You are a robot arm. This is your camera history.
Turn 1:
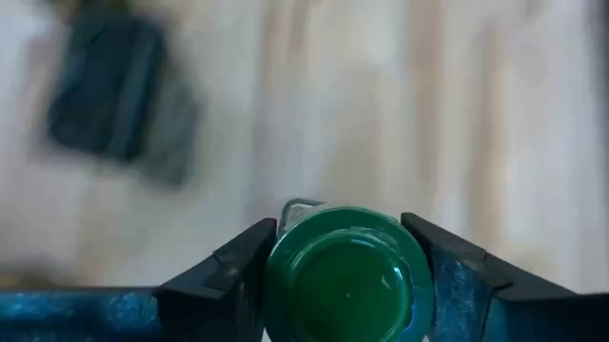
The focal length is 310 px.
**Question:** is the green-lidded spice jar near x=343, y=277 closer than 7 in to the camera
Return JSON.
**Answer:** {"result": true}

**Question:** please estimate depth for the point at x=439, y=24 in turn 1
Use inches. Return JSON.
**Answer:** {"result_in": 8.8}

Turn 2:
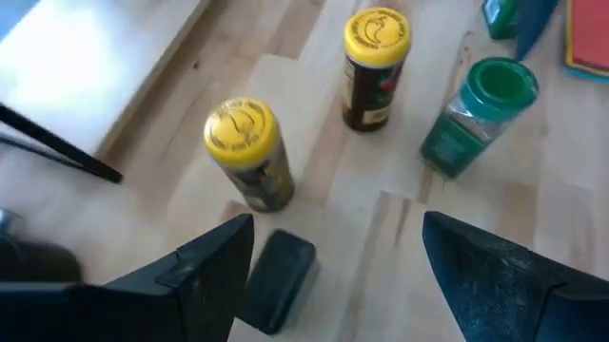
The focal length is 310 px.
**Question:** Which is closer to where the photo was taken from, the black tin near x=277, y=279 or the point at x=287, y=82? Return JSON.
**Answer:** {"result": "black tin near x=277, y=279"}

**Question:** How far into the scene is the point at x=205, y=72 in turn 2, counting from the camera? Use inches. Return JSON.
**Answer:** {"result_in": 14.3}

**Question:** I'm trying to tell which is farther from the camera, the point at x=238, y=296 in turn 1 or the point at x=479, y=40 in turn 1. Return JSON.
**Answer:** {"result": "point at x=479, y=40 in turn 1"}

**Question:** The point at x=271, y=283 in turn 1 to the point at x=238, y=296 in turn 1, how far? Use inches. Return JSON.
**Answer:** {"result_in": 0.6}

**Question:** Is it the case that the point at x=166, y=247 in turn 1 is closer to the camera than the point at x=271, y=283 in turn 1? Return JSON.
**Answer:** {"result": false}

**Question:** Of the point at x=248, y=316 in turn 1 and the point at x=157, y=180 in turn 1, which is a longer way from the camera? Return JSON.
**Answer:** {"result": "point at x=157, y=180 in turn 1"}

